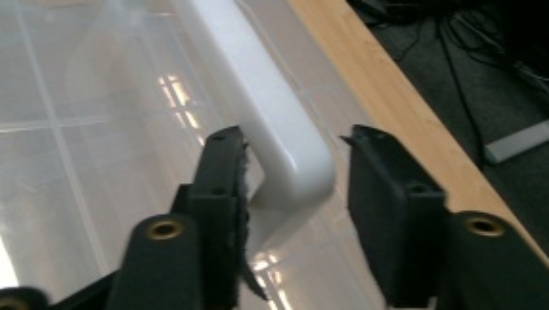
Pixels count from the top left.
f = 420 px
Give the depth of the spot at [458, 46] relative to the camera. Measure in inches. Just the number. 65
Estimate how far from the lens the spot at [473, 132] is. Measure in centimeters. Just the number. 143
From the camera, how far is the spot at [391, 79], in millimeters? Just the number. 483
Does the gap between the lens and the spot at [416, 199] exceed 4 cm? Yes.
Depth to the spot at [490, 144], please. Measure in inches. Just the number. 55
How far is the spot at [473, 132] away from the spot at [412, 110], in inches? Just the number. 43
